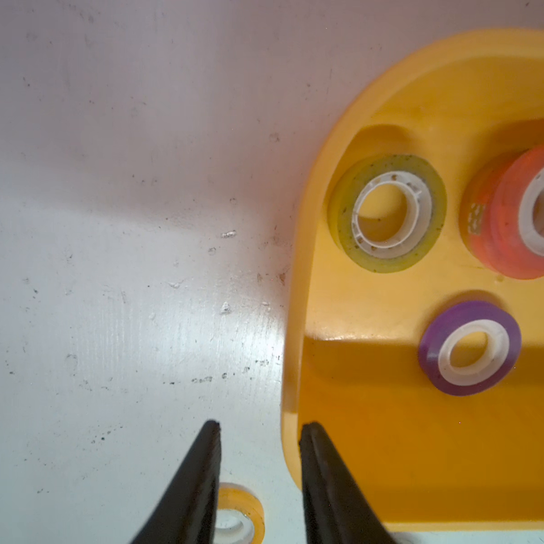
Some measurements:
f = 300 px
How much more must the gripper move forward for its fingers to be level with the slim purple roll seen at (x=474, y=310)? No need to be exact. Say it as you would aloud.
Answer: seventy-three millimetres
what sideways move puts the gripper in line with the slim purple roll seen at (x=474, y=310)? No need to be exact. Say it as you would aloud.
Answer: one hundred sixteen millimetres right
You're looking through the wrist camera. How would you move to aim straight at the yellow-green roll seen at (x=383, y=250)? No need to be exact. Say it as you would aloud.
Answer: sixty millimetres right; thirty millimetres up
